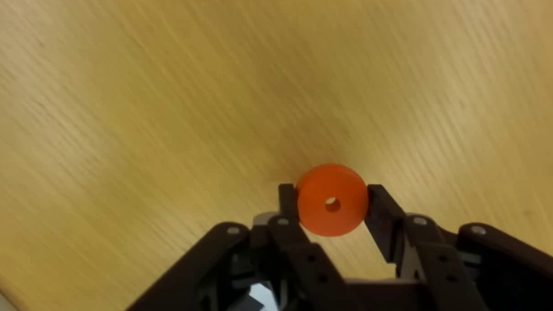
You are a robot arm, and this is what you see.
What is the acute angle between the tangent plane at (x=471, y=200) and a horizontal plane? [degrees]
0 deg.
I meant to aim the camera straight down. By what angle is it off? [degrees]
18 deg.
